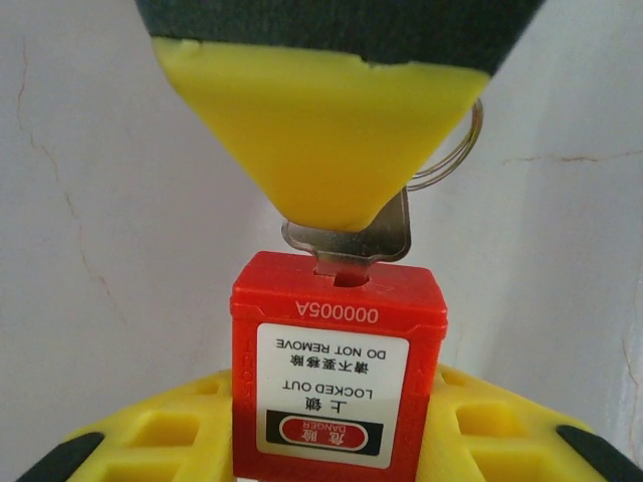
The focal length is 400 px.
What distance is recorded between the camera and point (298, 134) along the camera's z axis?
49mm

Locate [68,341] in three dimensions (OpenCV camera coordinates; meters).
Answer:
(-0.154, 0.062, 0.238)

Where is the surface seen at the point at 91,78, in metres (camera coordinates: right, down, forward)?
(-0.155, -0.109, 0.263)

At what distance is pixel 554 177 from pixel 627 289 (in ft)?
0.178

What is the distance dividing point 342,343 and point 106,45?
0.287 metres

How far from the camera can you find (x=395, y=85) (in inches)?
1.61

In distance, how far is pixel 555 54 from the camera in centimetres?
17.9

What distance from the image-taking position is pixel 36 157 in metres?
0.268

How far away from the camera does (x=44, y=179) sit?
263 mm

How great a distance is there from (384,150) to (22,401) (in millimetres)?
295

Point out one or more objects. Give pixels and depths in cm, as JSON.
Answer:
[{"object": "silvery key", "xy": [387, 236], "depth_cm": 7.5}, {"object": "red padlock", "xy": [337, 302], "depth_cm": 6.7}]

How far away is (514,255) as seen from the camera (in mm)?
173

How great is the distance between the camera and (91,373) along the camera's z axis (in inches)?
9.06

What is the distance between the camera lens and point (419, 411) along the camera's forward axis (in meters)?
0.072

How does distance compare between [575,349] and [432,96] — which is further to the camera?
[575,349]

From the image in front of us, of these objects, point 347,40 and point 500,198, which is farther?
point 500,198

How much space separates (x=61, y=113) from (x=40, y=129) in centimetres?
2.0

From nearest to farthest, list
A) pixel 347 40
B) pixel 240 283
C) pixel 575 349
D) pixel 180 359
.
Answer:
pixel 347 40, pixel 240 283, pixel 575 349, pixel 180 359
